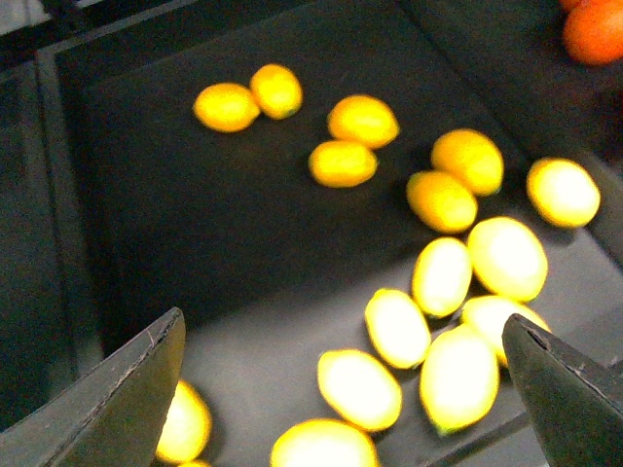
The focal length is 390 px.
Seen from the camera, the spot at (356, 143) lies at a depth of 49 centimetres.
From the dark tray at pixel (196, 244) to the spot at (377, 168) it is 25 centimetres.
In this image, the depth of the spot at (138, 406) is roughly 8 centimetres.
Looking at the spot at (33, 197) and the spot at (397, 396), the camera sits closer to the spot at (397, 396).
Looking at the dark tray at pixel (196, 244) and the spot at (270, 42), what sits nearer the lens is the dark tray at pixel (196, 244).
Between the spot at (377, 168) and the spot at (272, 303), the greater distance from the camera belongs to the spot at (377, 168).
